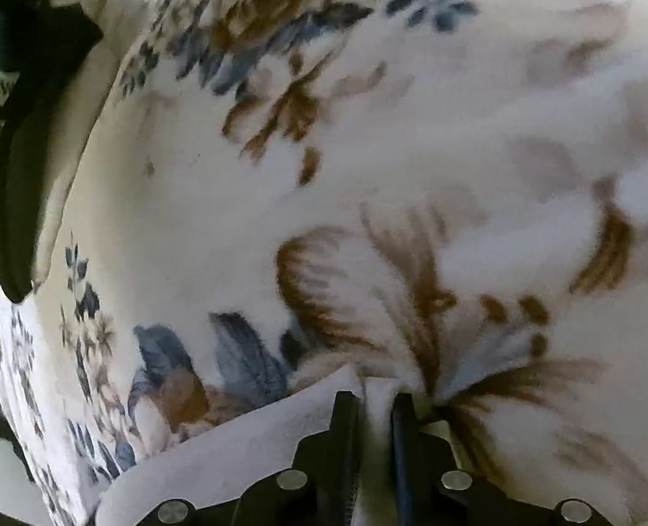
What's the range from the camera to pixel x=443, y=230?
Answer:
0.133 m
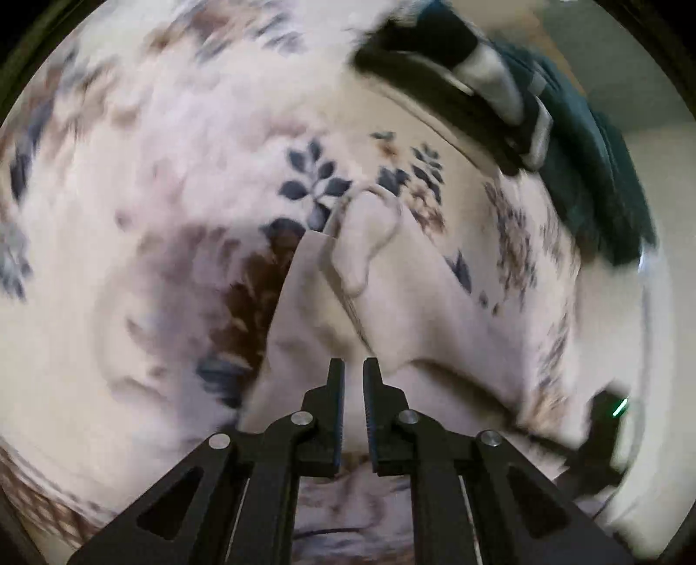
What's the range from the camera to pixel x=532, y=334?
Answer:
0.450 m
